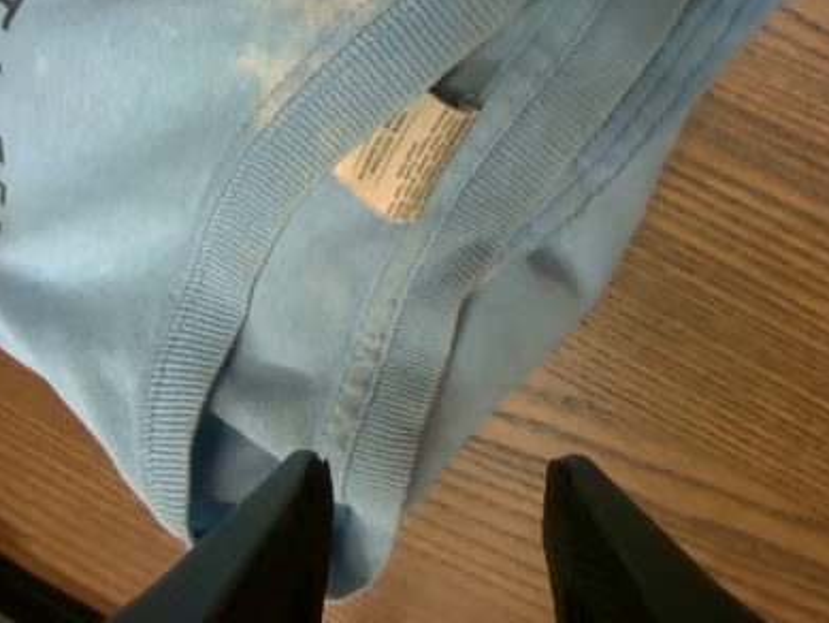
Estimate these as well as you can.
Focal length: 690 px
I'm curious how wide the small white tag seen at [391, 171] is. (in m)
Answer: About 0.016 m.
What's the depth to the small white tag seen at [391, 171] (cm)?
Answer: Approximately 14.3 cm.
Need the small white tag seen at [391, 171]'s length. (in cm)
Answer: It comes to about 2.7 cm.
